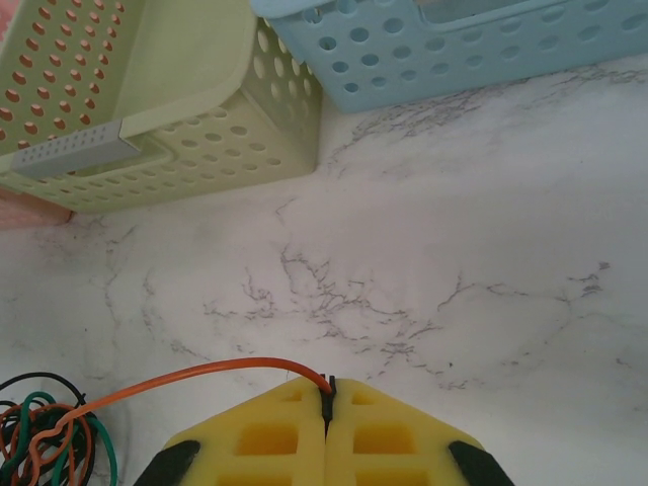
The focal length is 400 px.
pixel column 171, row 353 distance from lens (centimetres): 22.7
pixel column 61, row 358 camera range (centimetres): 26.4
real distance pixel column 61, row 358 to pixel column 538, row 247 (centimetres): 29.2
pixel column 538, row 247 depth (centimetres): 16.5
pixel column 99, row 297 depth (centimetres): 26.9
